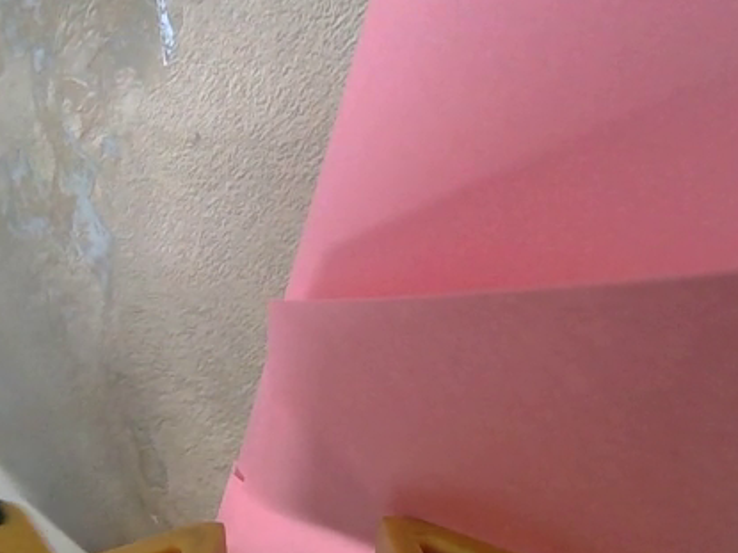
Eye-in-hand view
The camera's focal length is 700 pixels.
Identify whichever of the spot at pixel (251, 230) and the spot at pixel (473, 374) lies farther from the camera. Answer: The spot at pixel (251, 230)
Identify whichever of the spot at pixel (111, 68) and the spot at pixel (491, 242) lies farther from the camera. Answer: The spot at pixel (111, 68)
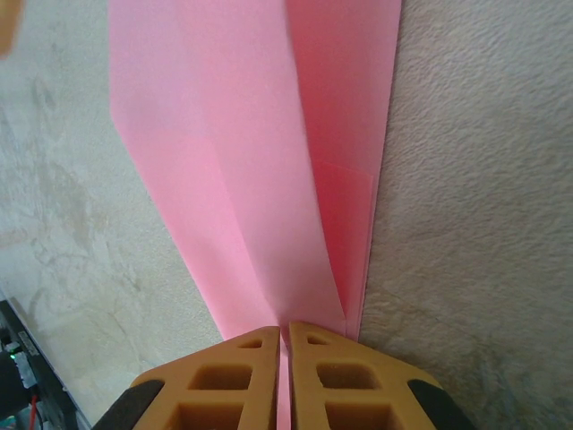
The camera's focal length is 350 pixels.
Identify whichever of the spot at pixel (94, 247) and the spot at pixel (417, 185) lies farther from the camera. Answer: The spot at pixel (94, 247)
Identify whichever of the spot at pixel (274, 356) and the spot at pixel (112, 381) lies farther from the camera. Answer: The spot at pixel (112, 381)
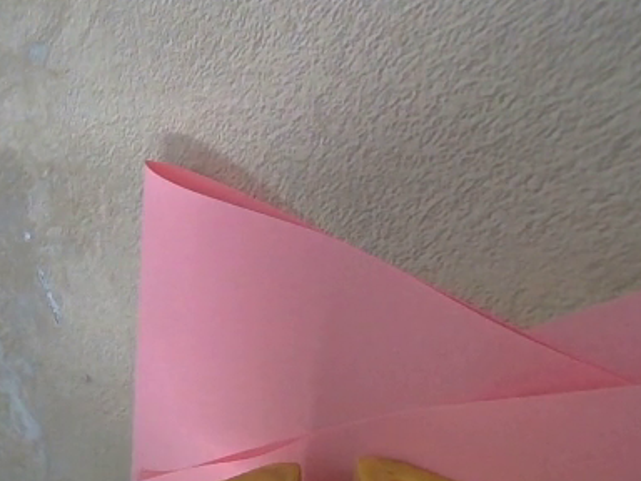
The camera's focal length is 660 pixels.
Identify whichever of the spot at pixel (171, 194) and the spot at pixel (396, 209) lies farther from the camera. Answer: The spot at pixel (171, 194)
Identify whichever of the spot at pixel (618, 37) and the spot at pixel (359, 284) lies farther from the camera. Answer: The spot at pixel (359, 284)
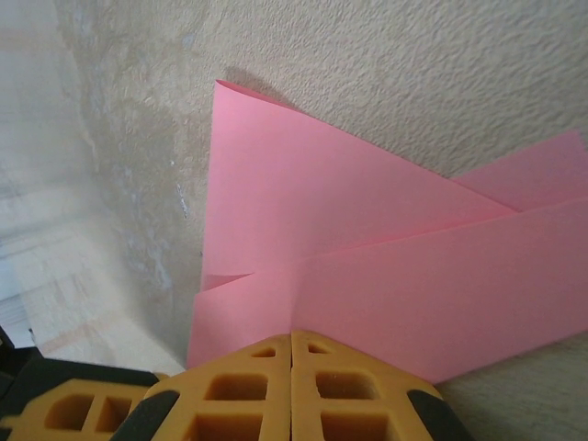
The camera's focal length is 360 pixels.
Identify whichever of the spot at pixel (194, 288) and the spot at pixel (229, 368) lies farther from the camera. Answer: The spot at pixel (194, 288)
Identify whichever of the spot at pixel (204, 275) and the spot at pixel (226, 148) lies farther from the camera. Answer: The spot at pixel (204, 275)
